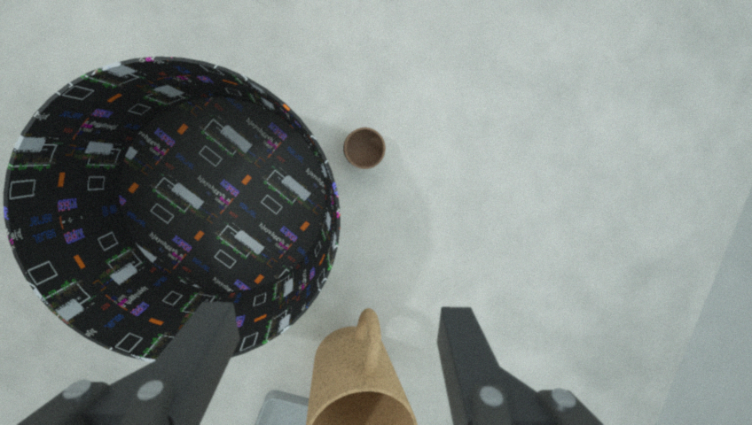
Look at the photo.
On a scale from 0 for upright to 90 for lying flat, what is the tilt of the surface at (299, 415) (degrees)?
90°
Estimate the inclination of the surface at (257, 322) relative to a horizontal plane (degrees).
87°
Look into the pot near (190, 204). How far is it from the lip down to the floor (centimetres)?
9.7 cm
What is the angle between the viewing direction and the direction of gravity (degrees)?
13°
